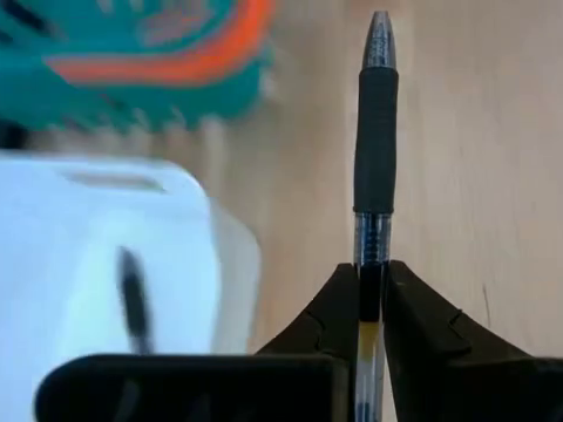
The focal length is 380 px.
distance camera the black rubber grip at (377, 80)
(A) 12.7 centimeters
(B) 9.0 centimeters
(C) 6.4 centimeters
(B) 9.0 centimeters
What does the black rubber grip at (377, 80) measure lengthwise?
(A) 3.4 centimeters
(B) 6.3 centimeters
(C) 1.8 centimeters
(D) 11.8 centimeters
(A) 3.4 centimeters
